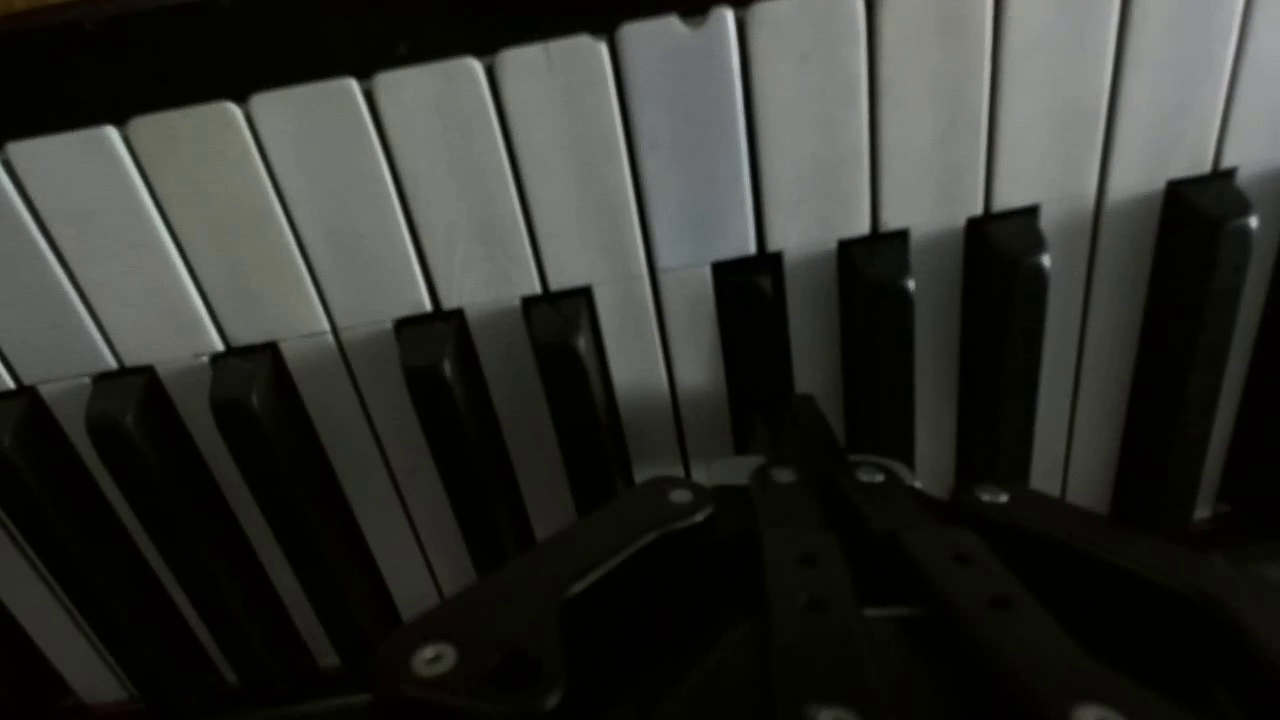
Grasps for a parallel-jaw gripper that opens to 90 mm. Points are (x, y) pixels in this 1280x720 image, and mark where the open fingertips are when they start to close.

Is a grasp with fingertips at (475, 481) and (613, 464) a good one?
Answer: No

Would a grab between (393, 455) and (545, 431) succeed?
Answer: Yes

